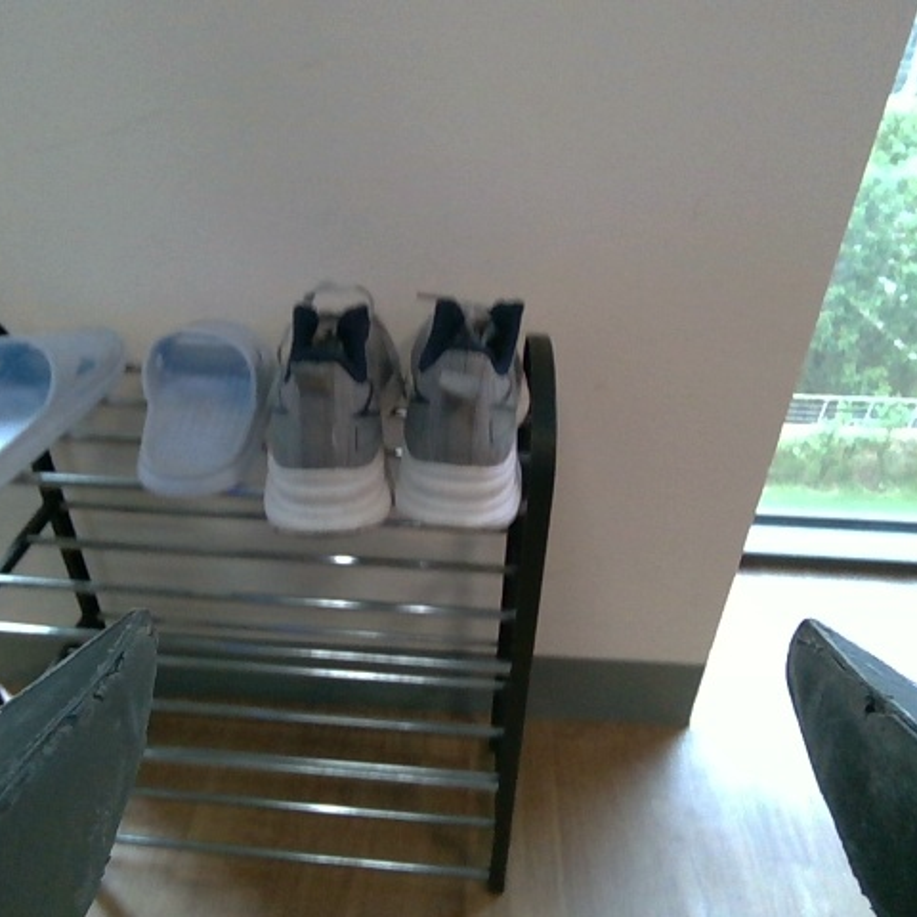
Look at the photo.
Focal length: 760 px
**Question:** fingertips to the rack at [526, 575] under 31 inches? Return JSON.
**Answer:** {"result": true}

